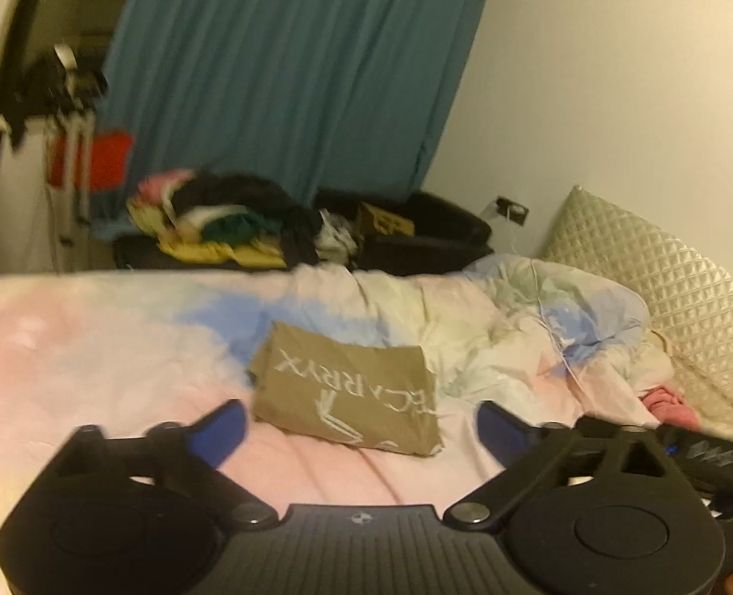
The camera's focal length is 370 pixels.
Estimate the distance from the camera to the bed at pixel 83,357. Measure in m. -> 0.47 m
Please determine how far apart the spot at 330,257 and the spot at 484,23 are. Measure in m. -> 1.68 m
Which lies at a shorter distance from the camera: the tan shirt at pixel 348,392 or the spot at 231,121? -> the tan shirt at pixel 348,392
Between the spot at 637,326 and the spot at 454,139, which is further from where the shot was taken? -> the spot at 454,139
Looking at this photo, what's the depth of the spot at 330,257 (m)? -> 1.54 m
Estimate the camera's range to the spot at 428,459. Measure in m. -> 0.53 m
